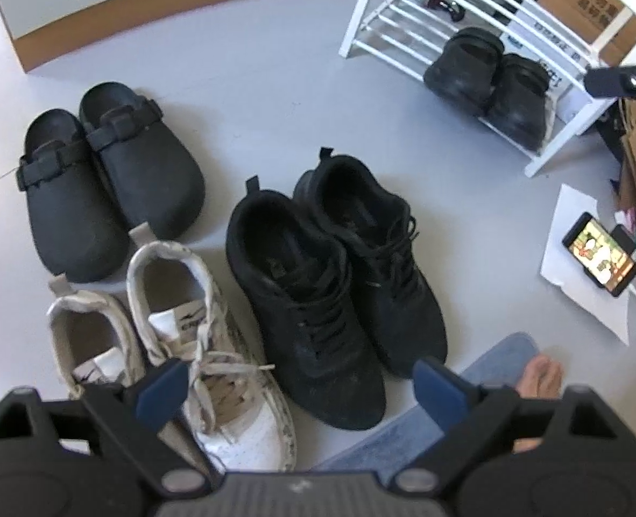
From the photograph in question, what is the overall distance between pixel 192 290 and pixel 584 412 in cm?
43.1

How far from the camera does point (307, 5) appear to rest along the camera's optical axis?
0.736 m

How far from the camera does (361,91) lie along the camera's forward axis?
653 millimetres

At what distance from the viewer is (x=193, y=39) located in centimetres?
63.1

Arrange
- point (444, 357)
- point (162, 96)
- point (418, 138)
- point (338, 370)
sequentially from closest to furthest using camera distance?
point (338, 370) < point (444, 357) < point (162, 96) < point (418, 138)

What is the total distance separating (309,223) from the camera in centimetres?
44.1

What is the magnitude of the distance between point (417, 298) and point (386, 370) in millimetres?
101

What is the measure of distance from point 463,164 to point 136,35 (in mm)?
646

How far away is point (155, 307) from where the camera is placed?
41.7 cm

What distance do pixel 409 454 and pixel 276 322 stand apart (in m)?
0.243

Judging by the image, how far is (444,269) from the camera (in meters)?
0.553

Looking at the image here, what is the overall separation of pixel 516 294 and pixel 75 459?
623 millimetres

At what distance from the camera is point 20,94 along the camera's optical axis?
1.692 ft

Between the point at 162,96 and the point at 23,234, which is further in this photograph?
the point at 162,96

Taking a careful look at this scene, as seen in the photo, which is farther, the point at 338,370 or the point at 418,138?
the point at 418,138

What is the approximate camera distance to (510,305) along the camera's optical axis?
21.94 inches

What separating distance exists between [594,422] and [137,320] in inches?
14.56

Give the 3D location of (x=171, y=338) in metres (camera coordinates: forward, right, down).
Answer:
(0.349, -0.136, 0.074)

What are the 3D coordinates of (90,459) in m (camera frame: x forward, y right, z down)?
(0.061, -0.044, 0.039)

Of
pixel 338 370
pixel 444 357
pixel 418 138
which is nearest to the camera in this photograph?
pixel 338 370

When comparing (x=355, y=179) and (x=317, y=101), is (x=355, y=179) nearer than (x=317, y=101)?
Yes

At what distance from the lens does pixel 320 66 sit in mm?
658

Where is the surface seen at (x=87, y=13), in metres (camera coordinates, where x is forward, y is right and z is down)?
(0.517, -0.401, -0.439)
